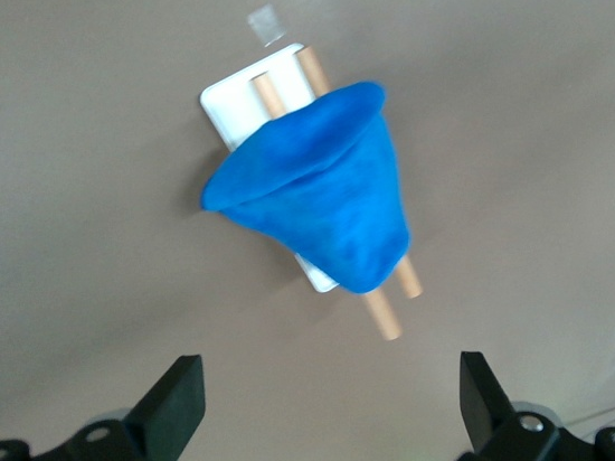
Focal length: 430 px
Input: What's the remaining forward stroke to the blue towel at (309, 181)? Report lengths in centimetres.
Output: 13.2
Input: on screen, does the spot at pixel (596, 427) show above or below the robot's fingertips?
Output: below
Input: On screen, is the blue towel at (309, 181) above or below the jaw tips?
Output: above
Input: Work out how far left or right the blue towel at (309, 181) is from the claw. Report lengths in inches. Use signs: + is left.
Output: +1.0
